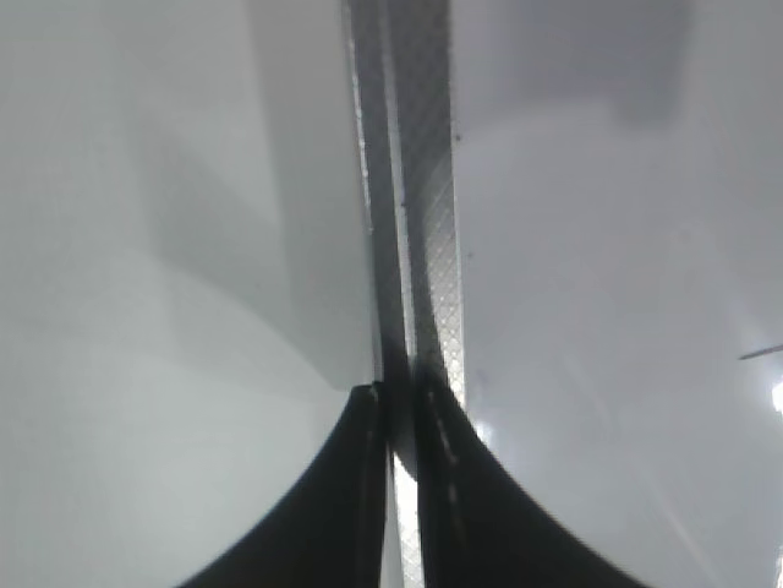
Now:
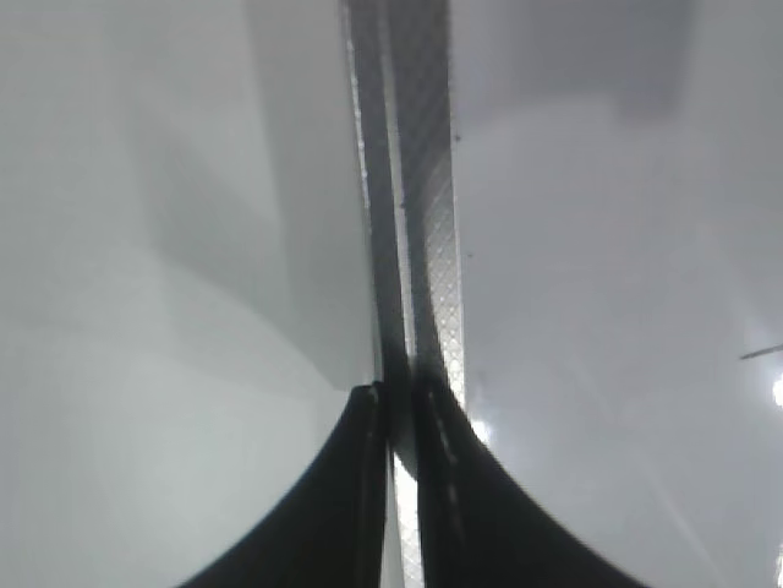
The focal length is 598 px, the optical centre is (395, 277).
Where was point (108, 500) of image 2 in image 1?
[110, 505]
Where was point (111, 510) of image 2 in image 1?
[113, 514]
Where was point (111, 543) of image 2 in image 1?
[113, 547]
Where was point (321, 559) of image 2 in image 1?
on the gripper
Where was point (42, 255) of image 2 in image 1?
[46, 261]
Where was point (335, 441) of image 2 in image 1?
on the gripper
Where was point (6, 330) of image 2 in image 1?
[10, 335]
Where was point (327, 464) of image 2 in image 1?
on the gripper
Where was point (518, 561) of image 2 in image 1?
on the gripper
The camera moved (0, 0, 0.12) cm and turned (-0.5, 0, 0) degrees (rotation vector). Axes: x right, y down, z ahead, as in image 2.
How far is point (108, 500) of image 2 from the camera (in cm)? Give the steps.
In image 1: (110, 505)
Lens distortion: small
Without the rotation = (110, 505) rotated by (0.5, 0, 0) degrees = (111, 499)
Disparity in x = 111 − 108 = 3 px, too small to triangulate
Depth ≈ 14.7 cm
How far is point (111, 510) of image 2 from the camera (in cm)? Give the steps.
In image 1: (113, 514)
Lens distortion: small
Without the rotation = (113, 514) rotated by (0.5, 0, 0) degrees = (114, 508)
Disparity in x = 114 − 111 = 3 px, too small to triangulate
Depth ≈ 14.8 cm
